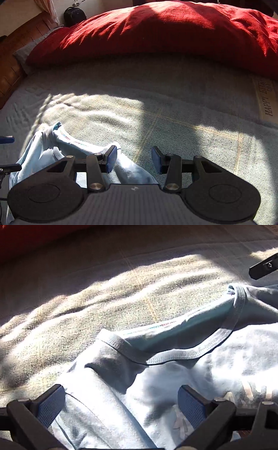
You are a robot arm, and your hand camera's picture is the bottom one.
- is the camera less than 46 centimeters away from pixel <162, 342>
- yes
- Pick the nearer of the pale blue shirt located at <183, 373> and pixel <50, 315>.
- the pale blue shirt located at <183, 373>
- 15 centimeters — is pixel <275, 372> closer than that to the camera?
- no
- How far is it from the pale blue shirt located at <183, 373> over to pixel <275, 372>?
- approx. 10.7 centimeters
- Looking at this photo, what's the depth of pixel <175, 406>?
- approx. 20.0 centimeters
- Could you figure out which of pixel <182, 305> and pixel <132, 370> is farther away?
- pixel <182, 305>
